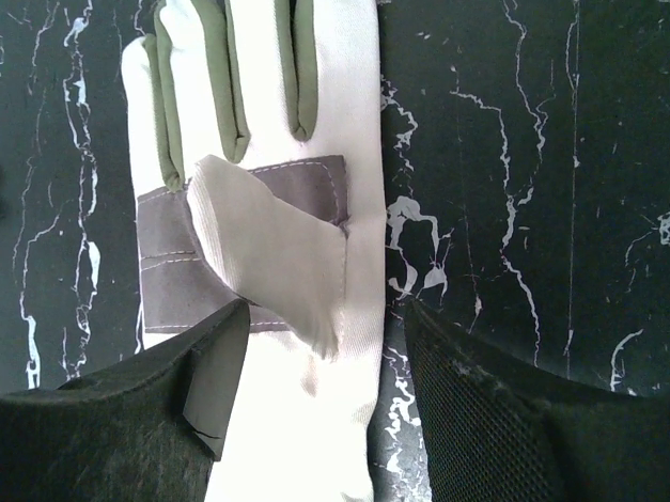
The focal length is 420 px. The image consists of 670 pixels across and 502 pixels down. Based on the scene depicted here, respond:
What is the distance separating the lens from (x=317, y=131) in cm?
18.1

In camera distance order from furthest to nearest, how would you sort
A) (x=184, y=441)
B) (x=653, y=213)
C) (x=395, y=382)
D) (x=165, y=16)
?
1. (x=165, y=16)
2. (x=395, y=382)
3. (x=653, y=213)
4. (x=184, y=441)

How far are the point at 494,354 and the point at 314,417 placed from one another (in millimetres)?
103

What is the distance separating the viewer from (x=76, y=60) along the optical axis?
9.72 inches

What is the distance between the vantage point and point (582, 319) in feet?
0.492

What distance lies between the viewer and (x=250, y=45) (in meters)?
0.186

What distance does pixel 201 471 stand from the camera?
9.3 cm

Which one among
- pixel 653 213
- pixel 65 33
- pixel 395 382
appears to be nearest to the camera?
pixel 653 213

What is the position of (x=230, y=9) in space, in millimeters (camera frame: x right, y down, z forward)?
(-48, -111, 191)

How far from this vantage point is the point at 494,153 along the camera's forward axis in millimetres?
161

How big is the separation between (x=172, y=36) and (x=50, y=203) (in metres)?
0.135

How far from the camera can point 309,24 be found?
179 millimetres

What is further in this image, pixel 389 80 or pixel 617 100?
pixel 389 80

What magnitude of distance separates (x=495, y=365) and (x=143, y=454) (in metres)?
0.067

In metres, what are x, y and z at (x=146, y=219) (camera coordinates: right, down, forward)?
(-0.096, -0.016, 0.213)

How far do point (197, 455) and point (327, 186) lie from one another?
0.118 metres

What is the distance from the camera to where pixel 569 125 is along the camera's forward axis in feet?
0.497

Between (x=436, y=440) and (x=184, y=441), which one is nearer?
(x=184, y=441)

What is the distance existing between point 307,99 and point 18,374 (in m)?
0.258

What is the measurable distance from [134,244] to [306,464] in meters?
0.147

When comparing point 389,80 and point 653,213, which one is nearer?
point 653,213

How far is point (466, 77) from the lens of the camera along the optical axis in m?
0.165

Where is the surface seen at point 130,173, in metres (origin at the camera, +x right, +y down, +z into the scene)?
(-0.113, -0.043, 0.231)
